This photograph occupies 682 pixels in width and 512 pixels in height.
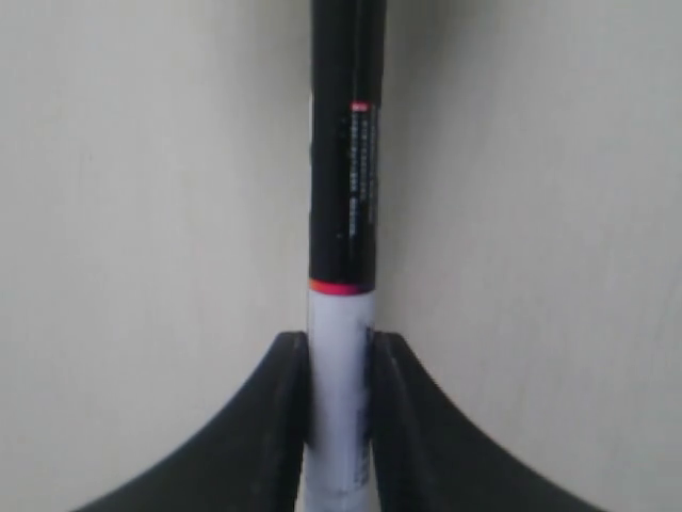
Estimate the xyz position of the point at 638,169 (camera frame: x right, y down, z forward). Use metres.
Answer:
(0.059, -0.012, 0.104)

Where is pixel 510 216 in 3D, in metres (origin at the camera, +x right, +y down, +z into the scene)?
(0.038, -0.004, 0.117)

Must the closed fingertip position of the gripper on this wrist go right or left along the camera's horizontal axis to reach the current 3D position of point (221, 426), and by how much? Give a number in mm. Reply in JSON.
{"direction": "left", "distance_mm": 19}

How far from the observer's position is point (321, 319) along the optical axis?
4.05 inches

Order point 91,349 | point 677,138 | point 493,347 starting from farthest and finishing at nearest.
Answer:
point 91,349, point 493,347, point 677,138

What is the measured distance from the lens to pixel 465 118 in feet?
0.389

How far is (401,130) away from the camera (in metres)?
0.126

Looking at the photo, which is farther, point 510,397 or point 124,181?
point 124,181

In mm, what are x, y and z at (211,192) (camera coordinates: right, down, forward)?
(-38, -12, 156)

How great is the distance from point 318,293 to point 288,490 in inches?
1.41

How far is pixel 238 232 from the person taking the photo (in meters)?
0.153

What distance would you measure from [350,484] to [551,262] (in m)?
0.063

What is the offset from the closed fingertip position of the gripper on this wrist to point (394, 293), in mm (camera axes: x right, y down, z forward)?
(13, -16, 14)

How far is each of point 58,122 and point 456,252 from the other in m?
0.143

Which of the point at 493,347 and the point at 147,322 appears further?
the point at 147,322

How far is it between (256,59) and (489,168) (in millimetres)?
69

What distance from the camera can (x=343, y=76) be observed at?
96 millimetres

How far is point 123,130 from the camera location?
0.168 metres

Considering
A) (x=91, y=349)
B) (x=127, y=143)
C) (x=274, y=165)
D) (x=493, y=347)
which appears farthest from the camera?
(x=91, y=349)

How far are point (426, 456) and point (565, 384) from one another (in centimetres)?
6.0

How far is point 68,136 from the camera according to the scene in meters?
0.180

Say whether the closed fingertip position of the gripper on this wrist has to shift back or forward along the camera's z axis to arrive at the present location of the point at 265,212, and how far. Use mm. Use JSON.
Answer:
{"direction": "forward", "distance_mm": 28}

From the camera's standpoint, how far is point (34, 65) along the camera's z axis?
0.600 feet

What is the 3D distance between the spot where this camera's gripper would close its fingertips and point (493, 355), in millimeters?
35

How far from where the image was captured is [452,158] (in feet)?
0.397

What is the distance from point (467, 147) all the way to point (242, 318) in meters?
0.083

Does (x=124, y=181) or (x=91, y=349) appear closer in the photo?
(x=124, y=181)
